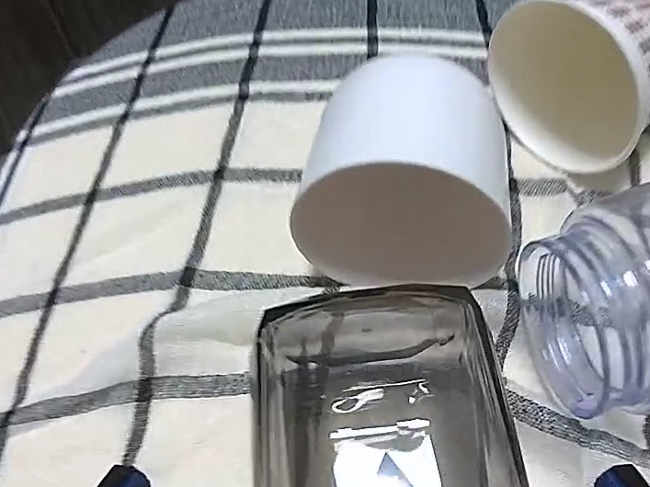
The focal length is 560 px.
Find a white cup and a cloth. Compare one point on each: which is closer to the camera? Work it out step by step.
White cup: at (402, 198), depth: about 15.5 cm
Cloth: at (126, 248), depth: about 21.4 cm
Compare the depths: 15.5 < 21.4
Closer to the camera: white cup
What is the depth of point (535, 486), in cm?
16.5
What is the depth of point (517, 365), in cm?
18.3
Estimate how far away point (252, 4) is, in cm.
30.0
